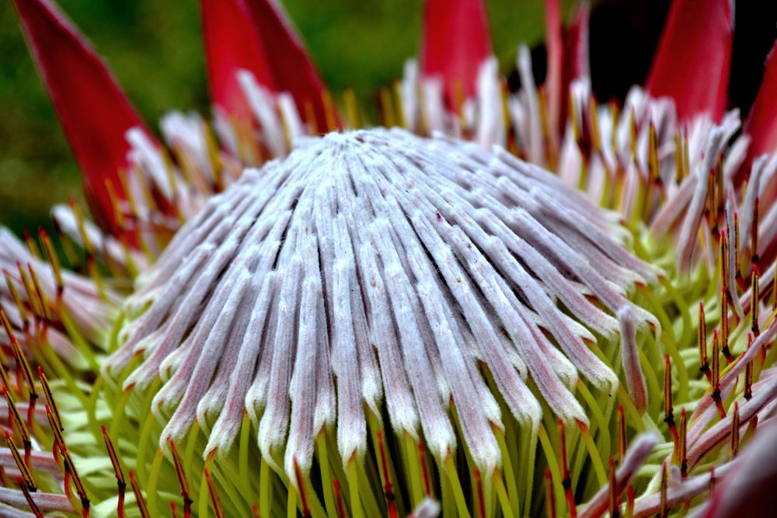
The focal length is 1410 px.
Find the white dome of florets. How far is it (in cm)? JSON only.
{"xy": [385, 300], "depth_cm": 18.6}
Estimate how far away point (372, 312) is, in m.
0.186
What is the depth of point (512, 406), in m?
0.182
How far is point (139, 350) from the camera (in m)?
0.202
